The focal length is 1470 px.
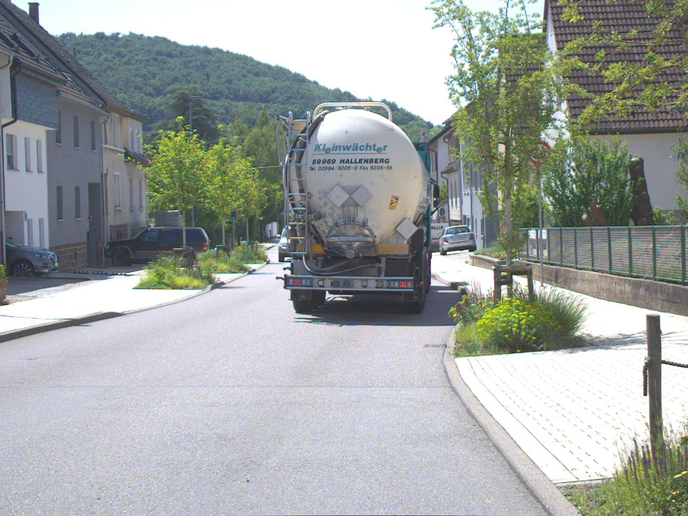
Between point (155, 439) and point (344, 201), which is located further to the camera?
point (344, 201)

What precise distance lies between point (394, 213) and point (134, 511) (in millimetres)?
17853

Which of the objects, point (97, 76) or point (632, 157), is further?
point (97, 76)

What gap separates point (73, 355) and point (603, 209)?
23.1 meters

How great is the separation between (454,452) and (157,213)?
231 ft

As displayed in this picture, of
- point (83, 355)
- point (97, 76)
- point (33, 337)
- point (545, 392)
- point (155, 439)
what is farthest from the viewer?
point (97, 76)

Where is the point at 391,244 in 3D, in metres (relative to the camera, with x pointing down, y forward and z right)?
(-0.24, 26.15, 0.85)

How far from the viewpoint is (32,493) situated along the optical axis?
8.90 m

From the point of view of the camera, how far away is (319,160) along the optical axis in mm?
25817

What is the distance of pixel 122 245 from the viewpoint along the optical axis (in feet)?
214

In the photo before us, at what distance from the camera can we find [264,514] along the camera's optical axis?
8.21 m

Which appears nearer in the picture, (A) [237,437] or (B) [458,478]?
(B) [458,478]

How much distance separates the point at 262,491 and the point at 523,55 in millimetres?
11518

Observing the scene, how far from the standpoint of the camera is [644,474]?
26.0 ft

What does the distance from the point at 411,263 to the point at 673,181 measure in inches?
880

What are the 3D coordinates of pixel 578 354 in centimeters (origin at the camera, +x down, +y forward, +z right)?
(115, 1775, 284)

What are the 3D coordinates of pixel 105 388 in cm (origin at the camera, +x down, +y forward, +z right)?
(135, 1533, -247)

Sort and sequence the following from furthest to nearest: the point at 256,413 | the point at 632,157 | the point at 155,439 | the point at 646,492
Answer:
the point at 632,157 > the point at 256,413 > the point at 155,439 > the point at 646,492

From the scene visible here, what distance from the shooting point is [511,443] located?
10958mm

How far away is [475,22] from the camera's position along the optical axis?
766 inches

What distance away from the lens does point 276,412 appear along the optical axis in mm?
13178

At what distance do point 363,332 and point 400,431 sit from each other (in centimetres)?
1165

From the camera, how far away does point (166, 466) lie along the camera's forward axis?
396 inches
